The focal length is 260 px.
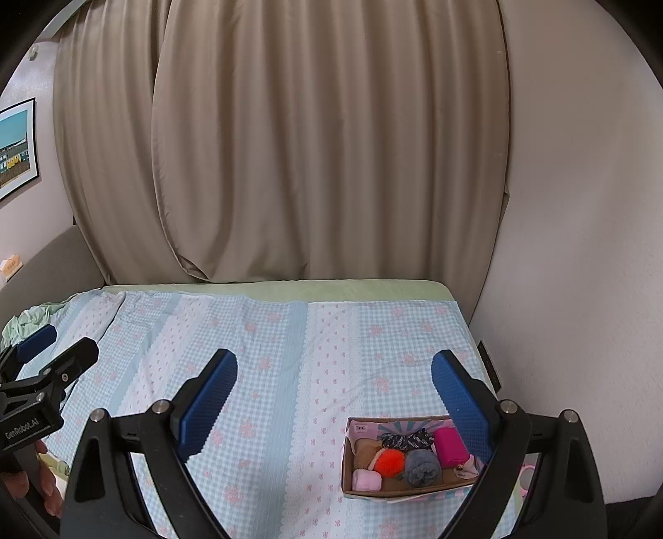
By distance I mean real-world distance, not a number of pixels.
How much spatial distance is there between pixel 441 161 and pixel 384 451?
0.835 meters

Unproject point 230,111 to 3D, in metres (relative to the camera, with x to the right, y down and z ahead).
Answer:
(-0.326, -0.537, 0.637)

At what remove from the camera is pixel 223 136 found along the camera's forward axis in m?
0.670

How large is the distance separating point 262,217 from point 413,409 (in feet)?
2.427

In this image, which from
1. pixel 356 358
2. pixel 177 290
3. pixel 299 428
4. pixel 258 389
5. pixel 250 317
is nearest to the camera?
pixel 299 428

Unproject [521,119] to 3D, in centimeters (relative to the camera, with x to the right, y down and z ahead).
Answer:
(60.5, -51.3, 52.1)

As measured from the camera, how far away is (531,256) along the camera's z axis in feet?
1.955

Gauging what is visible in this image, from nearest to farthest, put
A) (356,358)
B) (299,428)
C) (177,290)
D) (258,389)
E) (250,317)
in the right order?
(299,428)
(258,389)
(356,358)
(250,317)
(177,290)

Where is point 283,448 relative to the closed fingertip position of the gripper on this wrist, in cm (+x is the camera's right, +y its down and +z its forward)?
(-11.0, 33.7, 34.3)

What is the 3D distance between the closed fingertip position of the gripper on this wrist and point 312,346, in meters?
0.607

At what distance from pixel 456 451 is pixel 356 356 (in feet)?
1.220

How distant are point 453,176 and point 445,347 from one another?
1.789ft

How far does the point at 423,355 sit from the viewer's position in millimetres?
666

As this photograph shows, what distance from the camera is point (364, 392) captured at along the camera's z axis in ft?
1.925

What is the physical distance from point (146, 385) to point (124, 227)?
689mm

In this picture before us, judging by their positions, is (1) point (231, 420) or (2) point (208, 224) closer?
(1) point (231, 420)

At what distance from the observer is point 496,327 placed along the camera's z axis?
0.777 m

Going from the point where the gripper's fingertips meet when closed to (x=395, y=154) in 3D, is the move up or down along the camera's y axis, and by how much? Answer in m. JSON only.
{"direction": "up", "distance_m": 0.441}

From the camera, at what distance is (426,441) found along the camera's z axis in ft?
1.440

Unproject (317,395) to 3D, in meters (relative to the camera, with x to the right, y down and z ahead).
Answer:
(-0.038, 0.285, 0.587)

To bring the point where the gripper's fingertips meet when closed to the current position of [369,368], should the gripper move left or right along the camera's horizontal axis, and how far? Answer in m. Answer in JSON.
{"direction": "right", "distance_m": 0.097}

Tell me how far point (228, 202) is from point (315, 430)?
74.8cm

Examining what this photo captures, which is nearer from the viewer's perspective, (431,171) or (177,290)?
(431,171)

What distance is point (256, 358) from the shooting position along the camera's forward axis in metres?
0.679

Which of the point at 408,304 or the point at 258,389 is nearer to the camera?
the point at 258,389

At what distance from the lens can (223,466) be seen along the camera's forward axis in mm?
419

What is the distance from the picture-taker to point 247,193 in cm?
78.7
